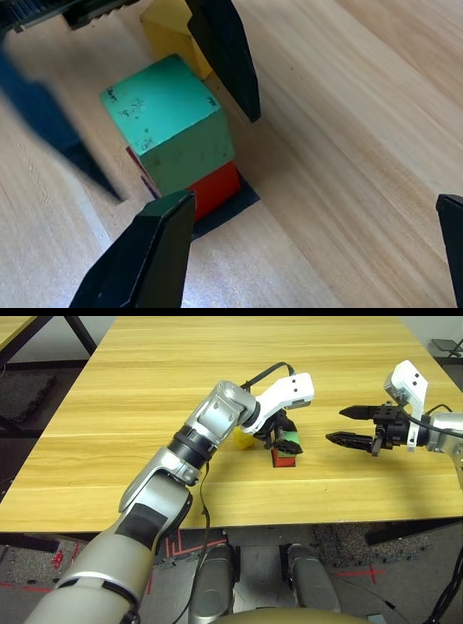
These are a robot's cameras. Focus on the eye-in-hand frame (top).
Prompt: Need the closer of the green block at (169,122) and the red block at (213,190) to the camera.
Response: the green block

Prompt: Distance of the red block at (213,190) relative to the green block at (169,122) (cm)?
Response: around 5.7 centimetres

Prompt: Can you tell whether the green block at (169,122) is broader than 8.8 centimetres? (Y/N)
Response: N

